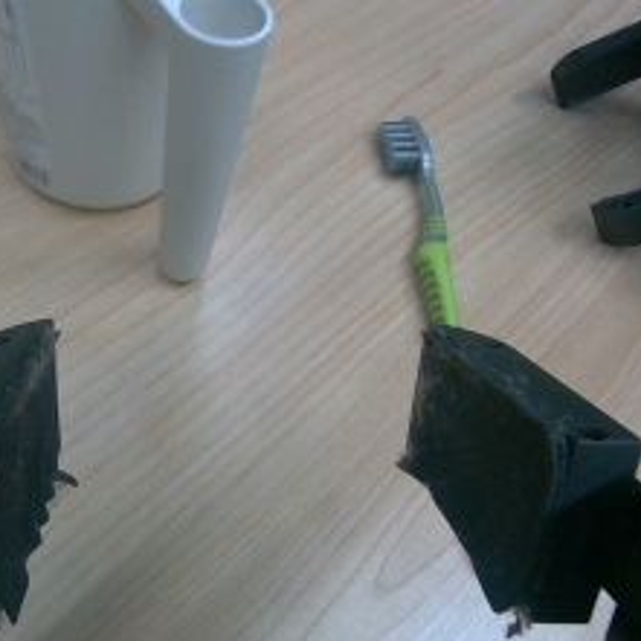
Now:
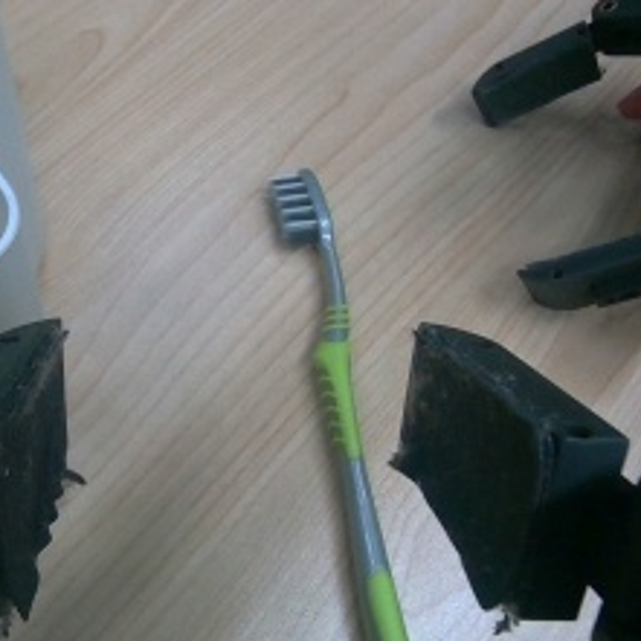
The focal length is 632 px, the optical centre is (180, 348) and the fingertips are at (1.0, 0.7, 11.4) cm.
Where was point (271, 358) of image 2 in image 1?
[377, 256]
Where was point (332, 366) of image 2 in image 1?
[434, 259]
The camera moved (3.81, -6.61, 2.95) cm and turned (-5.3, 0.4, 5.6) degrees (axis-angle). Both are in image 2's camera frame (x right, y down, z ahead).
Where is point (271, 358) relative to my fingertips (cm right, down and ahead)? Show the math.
Same point in image 1: (377, 256)
Lens distortion: small
With the camera's turn undone = (377, 256) rotated by (5.3, -0.4, -5.6) degrees = (363, 177)
Parallax in y = 177 - 358 = -181 px
Pixels from centre = 177 - 348 = -171 px
Depth = (focal length * move down - pixels from centre * move ahead) / parallax = (632 * (-6.61) - (-171) * 2.95) / (-181) = (-4177.52 - (-504.45)) / (-181) = -3673.07 / (-181) = 20.3 cm
Right of the camera = (x - centre x) * depth / focal length = (271 - 180) * 20.3 / 632 = 2.9 cm
Down from the camera = (y - centre y) * depth / focal length = (358 - 348) * 20.3 / 632 = 0.3 cm
Offset = (right, down, depth) - fingertips = (2.9, 0.3, 20.3) - (1.0, 0.7, 11.4) = (1.9, -0.4, 8.9) cm
Would the fingertips close on that exact spot? no
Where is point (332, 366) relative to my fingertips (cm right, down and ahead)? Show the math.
Same point in image 1: (434, 259)
Lens distortion: small
With the camera's turn undone = (434, 259) rotated by (5.3, -0.4, -5.6) degrees = (421, 174)
Parallax in y = 174 - 366 = -192 px
Pixels from centre = 174 - 348 = -174 px
Depth = (focal length * move down - pixels from centre * move ahead) / parallax = (632 * (-6.61) - (-174) * 2.95) / (-192) = (-4177.52 - (-513.3)) / (-192) = -3664.22 / (-192) = 19.1 cm
Right of the camera = (x - centre x) * depth / focal length = (332 - 180) * 19.1 / 632 = 4.6 cm
Down from the camera = (y - centre y) * depth / focal length = (366 - 348) * 19.1 / 632 = 0.5 cm
Offset = (right, down, depth) - fingertips = (4.6, 0.5, 19.1) - (1.0, 0.7, 11.4) = (3.6, -0.2, 7.7) cm
Would the fingertips close on that exact spot? no
